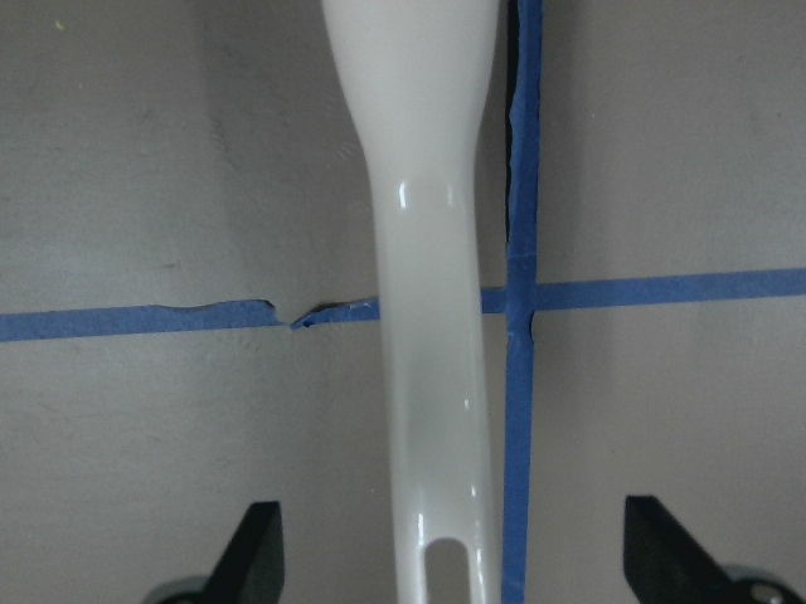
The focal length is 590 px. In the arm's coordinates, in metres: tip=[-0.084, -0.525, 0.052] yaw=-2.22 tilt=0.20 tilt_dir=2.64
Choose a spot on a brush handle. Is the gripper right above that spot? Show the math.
Brush handle: pixel (412, 57)
Where the gripper would land: (449, 514)
Gap right in the picture ≈ -0.008 m
Gap up in the picture ≈ 0.115 m
Picture right, in the arm's axes = (cos(yaw), sin(yaw)) = (cos(-2.22), sin(-2.22)) = (-0.605, -0.797)
Picture up, in the arm's axes = (-sin(yaw), cos(yaw)) = (0.797, -0.605)
Move = gap right × picture right + gap up × picture up = -0.008 × (-0.605, -0.797) + 0.115 × (0.797, -0.605) = (0.096, -0.063) m
Target = tip + move = (-0.084, -0.525) + (0.096, -0.063) = (0.012, -0.588) m
Distance to move = √(0.096² + (-0.063)²) = 0.115 m
Lined up (within 0.02 m)? 0.115 ≥ 0.02, so no
